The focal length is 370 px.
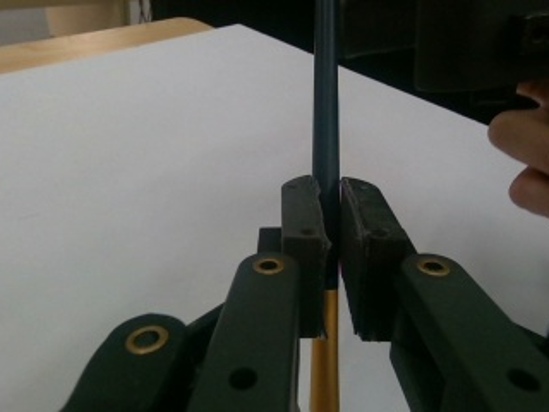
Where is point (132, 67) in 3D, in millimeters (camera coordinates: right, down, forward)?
(-145, -142, 388)

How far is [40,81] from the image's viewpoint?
13.11 inches

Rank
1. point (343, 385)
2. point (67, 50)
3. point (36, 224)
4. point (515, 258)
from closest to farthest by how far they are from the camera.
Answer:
point (343, 385), point (36, 224), point (515, 258), point (67, 50)

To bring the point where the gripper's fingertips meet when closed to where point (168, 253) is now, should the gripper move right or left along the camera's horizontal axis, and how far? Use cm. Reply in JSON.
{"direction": "left", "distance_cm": 7.5}

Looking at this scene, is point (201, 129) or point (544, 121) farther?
point (201, 129)

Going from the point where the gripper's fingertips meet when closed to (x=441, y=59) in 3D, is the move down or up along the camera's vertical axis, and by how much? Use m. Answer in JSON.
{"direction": "up", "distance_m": 0.048}

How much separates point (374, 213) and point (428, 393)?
1.52 inches

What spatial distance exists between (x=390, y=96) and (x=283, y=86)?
0.455 ft

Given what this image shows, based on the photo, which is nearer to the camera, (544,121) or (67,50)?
(544,121)

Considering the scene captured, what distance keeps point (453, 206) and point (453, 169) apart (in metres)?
0.06

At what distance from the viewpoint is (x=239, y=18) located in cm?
118.2

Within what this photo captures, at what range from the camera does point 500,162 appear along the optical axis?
38.5 centimetres

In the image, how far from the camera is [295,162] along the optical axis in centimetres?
31.5

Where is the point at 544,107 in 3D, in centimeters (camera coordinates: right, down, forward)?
(11.5, -4.2, 15.3)

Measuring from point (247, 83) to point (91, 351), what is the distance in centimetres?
32.1

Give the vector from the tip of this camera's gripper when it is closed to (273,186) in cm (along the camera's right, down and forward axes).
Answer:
(-1.5, -1.7, 17.4)

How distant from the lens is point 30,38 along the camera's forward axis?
6.269ft

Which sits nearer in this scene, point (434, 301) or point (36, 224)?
point (434, 301)

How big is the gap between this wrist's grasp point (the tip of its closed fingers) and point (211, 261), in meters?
0.12

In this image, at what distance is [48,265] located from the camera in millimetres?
197

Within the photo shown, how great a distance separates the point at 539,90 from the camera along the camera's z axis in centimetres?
15.3

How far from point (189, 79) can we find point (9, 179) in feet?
0.68

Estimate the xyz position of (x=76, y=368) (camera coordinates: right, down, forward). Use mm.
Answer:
(-84, 69, 161)

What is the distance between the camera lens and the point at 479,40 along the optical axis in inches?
4.37

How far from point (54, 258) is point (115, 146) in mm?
110

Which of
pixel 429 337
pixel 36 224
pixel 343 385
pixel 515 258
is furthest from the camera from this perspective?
pixel 515 258

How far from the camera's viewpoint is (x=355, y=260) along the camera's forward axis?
82 mm
